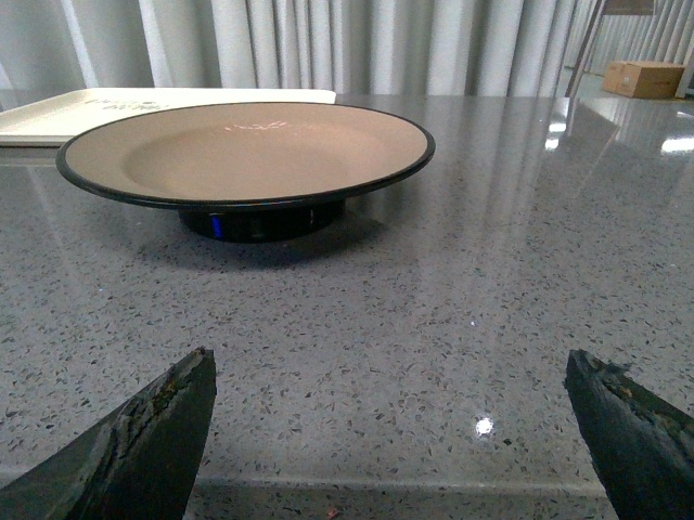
Query: What lateral offset do the fingertips have to make up to be aligned with the plate at [252, 157]?
Result: left: 0.082 m
Query: How far ahead, along the approach direction, is the plate at [252, 157] from the gripper fingers?
Result: ~0.252 m
